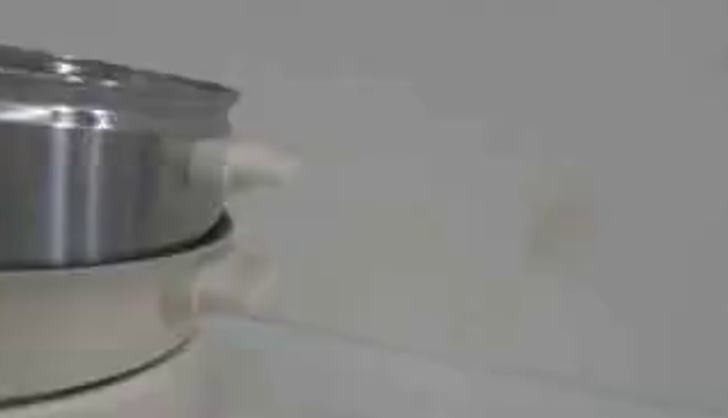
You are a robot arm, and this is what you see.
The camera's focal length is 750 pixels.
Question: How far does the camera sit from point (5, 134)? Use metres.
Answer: 0.277m

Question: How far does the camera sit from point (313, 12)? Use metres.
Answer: 0.661m

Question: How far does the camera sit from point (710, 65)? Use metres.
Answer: 0.608m

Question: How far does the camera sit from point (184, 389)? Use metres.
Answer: 0.388m

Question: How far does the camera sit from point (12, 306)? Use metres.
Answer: 0.290m

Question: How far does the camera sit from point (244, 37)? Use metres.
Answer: 0.677m

